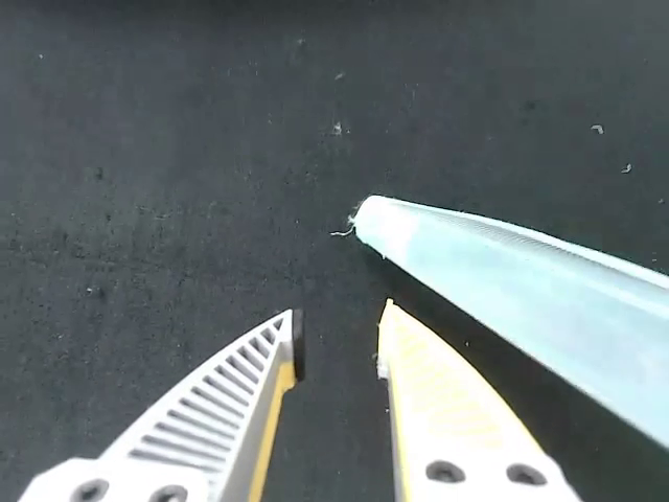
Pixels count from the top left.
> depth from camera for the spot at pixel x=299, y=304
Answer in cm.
27.7 centimeters.
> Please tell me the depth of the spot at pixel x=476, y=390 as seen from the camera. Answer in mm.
91 millimeters.
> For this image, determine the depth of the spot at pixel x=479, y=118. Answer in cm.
34.8 centimeters.
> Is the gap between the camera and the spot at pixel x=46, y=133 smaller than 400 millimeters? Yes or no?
Yes.
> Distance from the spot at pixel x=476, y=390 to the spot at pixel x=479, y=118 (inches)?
11.7 inches.
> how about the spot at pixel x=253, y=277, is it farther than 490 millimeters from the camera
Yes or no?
No.
